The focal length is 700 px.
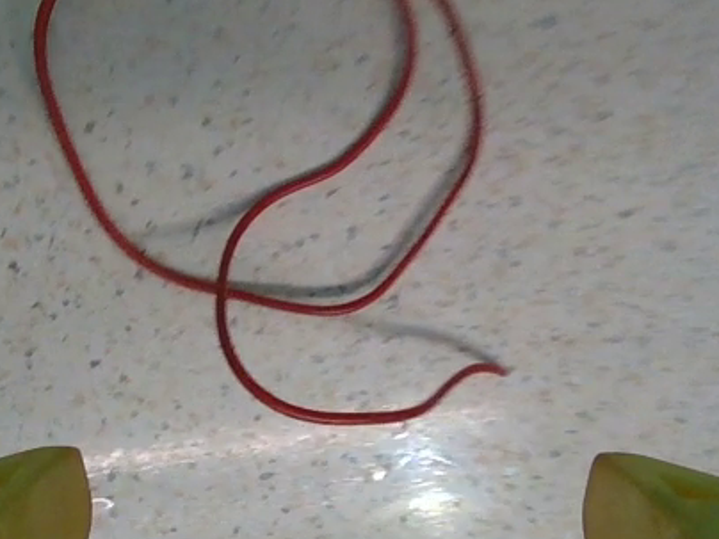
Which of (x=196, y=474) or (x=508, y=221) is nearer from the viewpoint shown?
(x=196, y=474)

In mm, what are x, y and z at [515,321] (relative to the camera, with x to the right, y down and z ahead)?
(54, 18, 244)

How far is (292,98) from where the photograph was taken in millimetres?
205

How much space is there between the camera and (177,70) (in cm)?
19.2

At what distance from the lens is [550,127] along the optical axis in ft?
0.774

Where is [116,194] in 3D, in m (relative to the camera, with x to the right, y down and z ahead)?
(-0.069, -0.021, 0.193)

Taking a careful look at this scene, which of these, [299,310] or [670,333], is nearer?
[299,310]

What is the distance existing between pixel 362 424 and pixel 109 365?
0.083 m

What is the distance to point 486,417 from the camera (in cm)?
24.7

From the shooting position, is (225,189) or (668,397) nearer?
(225,189)

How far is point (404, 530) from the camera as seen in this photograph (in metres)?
0.243

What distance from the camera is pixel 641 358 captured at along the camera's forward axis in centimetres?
26.5

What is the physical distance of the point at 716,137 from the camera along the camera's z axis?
10.24 inches

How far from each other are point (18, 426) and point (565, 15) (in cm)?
21.4

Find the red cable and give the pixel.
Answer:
(221, 297)

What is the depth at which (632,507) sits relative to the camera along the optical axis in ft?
0.274

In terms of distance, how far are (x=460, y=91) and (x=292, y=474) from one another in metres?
0.135
